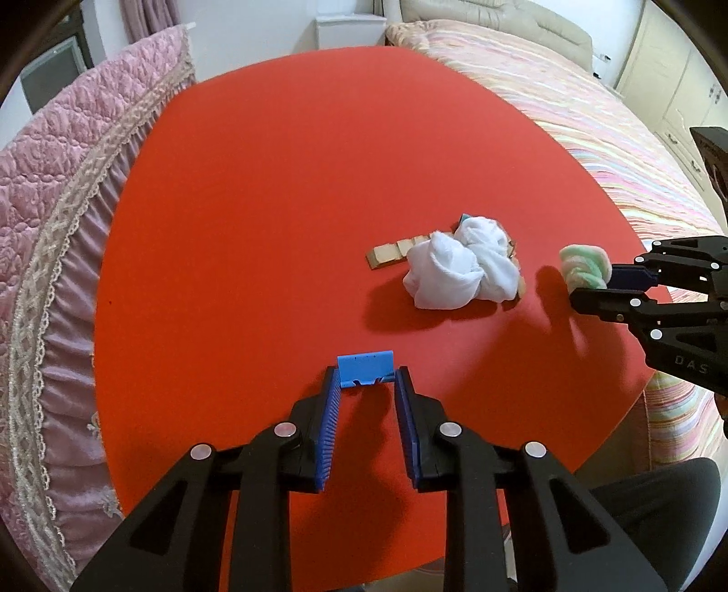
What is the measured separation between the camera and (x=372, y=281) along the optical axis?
0.158 m

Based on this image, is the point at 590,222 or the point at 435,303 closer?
the point at 435,303

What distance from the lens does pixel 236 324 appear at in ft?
0.477

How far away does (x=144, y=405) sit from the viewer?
0.121 meters

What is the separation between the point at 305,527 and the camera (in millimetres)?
103

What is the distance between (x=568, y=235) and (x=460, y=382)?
162 millimetres

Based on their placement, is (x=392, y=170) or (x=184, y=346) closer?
(x=184, y=346)

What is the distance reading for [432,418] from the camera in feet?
0.280

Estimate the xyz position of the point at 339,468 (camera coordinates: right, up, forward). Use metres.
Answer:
(-0.013, -0.075, 0.116)

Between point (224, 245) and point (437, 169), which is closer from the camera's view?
point (224, 245)

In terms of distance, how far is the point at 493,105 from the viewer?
0.925ft

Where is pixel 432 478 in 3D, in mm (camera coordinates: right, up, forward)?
(18, -46, 64)

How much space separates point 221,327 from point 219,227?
0.079m

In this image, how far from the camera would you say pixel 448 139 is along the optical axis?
22.7cm

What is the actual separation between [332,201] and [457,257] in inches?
4.10

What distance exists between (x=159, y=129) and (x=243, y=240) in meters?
0.335

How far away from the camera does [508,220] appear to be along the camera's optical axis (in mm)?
184

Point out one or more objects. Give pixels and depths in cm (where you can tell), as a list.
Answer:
- pink quilted bedspread [55, 191]
- rounded red counter [273, 205]: 18.3 cm
